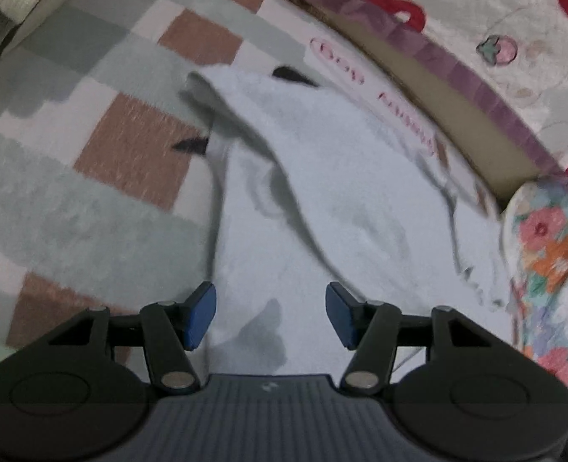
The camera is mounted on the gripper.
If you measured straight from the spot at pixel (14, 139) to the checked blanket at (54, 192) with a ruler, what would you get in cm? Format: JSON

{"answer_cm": 5}

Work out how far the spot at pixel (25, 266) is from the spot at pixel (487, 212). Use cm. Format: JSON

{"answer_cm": 76}

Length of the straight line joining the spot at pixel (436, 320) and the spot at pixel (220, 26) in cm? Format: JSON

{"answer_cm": 30}

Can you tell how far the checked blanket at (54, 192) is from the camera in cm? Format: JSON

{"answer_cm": 14}

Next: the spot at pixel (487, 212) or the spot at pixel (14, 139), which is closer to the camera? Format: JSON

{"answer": "spot at pixel (14, 139)"}

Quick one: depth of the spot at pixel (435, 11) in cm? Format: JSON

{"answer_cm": 33}

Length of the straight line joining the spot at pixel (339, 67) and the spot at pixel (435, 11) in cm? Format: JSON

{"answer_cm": 18}

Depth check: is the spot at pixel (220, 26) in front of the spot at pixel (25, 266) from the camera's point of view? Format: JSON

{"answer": false}

